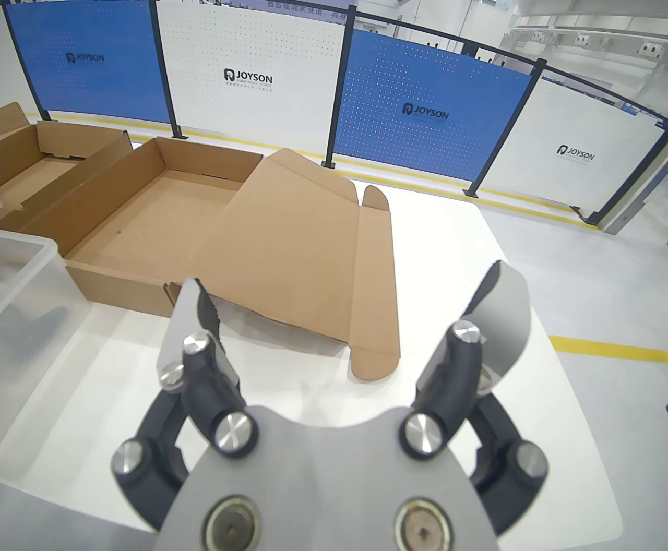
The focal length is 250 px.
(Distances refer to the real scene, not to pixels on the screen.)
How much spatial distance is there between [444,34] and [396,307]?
241.1 centimetres

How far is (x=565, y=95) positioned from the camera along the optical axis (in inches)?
72.53

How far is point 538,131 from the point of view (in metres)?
2.065

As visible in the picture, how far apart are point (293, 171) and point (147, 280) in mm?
318

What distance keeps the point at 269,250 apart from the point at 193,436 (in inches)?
8.30

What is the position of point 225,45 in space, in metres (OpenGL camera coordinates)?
(-0.847, 1.723, -1.857)

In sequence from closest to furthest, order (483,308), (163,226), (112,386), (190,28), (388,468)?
(388,468), (483,308), (112,386), (163,226), (190,28)

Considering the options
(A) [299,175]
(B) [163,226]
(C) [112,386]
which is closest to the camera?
(C) [112,386]

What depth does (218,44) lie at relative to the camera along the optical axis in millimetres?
1851

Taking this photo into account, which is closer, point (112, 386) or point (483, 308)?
point (483, 308)

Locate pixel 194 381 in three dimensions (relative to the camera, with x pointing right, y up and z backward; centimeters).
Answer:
(-4.0, -3.4, -7.0)

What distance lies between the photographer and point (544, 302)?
5.228 ft

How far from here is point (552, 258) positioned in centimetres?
196.5

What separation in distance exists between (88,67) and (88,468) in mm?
3280

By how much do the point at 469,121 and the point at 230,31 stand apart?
2.056 meters

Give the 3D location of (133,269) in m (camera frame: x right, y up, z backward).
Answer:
(-0.270, -0.007, -0.327)

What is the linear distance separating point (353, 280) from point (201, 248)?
0.670 feet

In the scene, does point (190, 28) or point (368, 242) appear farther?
point (190, 28)

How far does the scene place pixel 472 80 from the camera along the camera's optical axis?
187.1 centimetres

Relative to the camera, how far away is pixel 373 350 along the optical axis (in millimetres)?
300

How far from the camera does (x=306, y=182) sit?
46.9 centimetres

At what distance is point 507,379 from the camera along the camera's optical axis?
0.306 metres

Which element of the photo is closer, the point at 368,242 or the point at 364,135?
the point at 368,242
